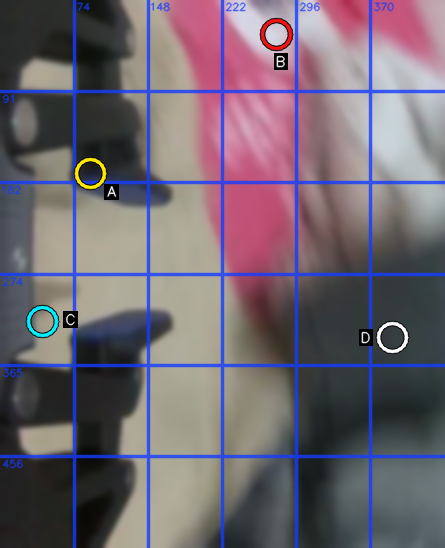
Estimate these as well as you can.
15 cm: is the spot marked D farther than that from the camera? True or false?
True.
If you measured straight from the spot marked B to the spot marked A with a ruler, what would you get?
40.7 cm.
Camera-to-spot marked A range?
9.7 cm.
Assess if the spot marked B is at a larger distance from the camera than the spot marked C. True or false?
True.
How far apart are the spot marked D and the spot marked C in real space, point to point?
22.8 cm.
